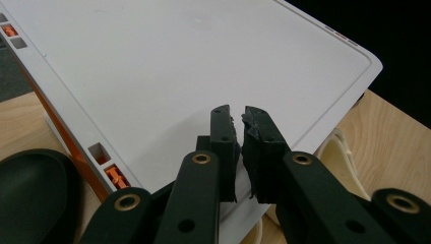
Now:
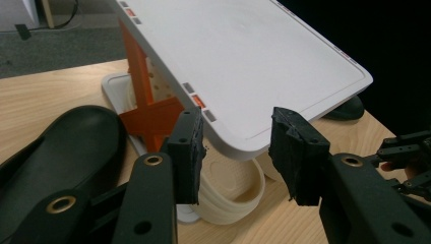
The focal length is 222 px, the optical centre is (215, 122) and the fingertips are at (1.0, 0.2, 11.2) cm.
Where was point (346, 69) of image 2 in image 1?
[346, 56]
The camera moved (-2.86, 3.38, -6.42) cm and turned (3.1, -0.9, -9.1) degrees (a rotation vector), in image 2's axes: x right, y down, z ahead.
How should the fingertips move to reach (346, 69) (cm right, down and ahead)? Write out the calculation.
Match in image 1: (346, 56)
Lens distortion: small
Corrected for the turn = (346, 56) rotated by (-3.1, 0.9, 9.1) degrees = (357, 90)
Disparity in y = 90 - 69 = 21 px
Pixels from centre = 90 - 122 = -32 px
Depth = (focal length * move down - pixels from centre * move ahead) / disparity = (222 * 3.38 - (-32) * (-6.42)) / 21 = (750.36 - 205.44) / 21 = 544.92 / 21 = 25.9 cm
Right of the camera ~ 15.4 cm
Down from the camera ~ -6.2 cm
Offset = (right, down, depth) - fingertips = (15.4, -6.2, 25.9) - (1.0, 0.2, 11.2) = (14.4, -6.4, 14.7) cm
Between the fingers? no
